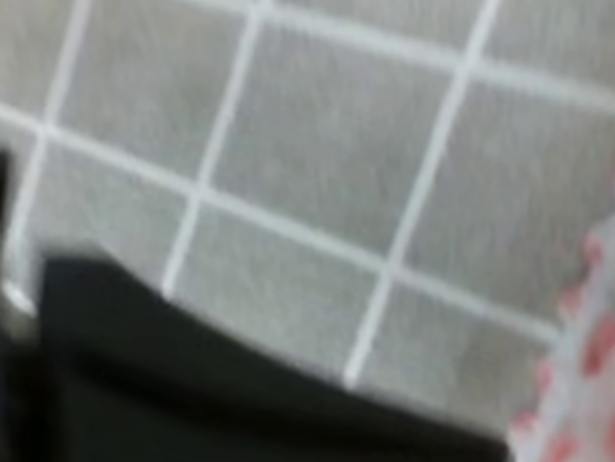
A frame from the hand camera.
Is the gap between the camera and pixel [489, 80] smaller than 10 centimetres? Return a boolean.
False
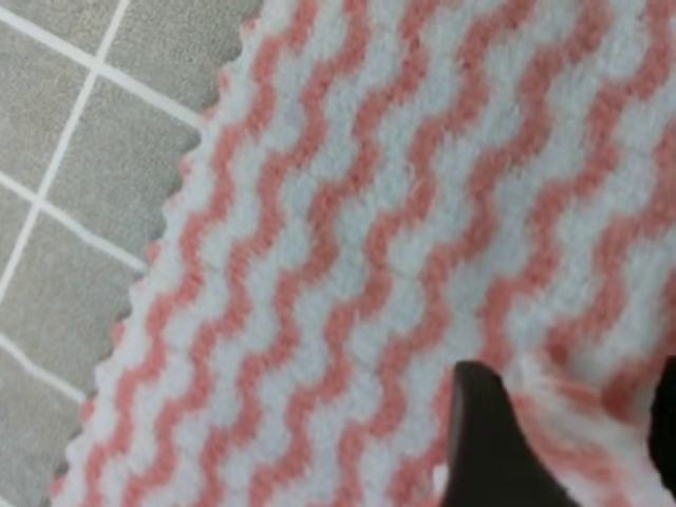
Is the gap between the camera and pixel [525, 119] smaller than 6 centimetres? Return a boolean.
False
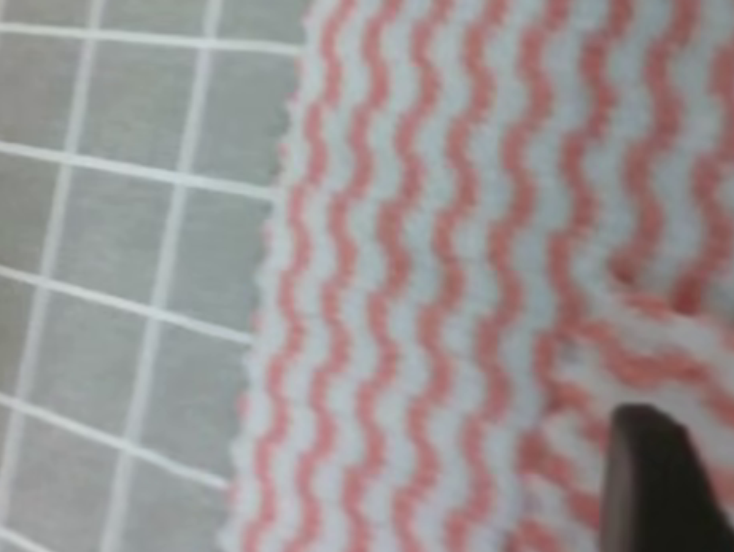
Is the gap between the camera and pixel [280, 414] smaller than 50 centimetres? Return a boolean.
True
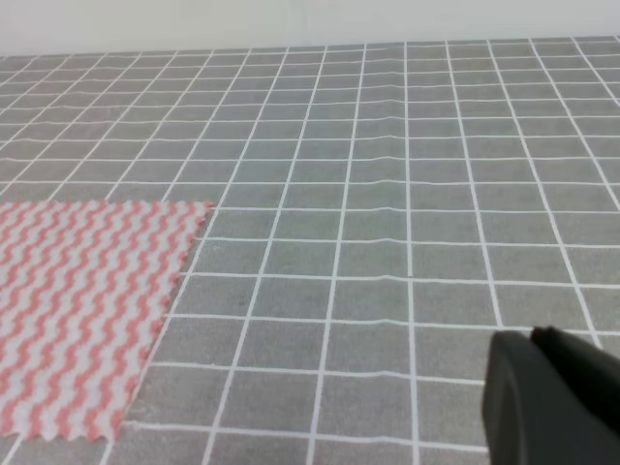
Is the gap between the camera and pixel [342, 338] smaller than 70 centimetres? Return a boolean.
True
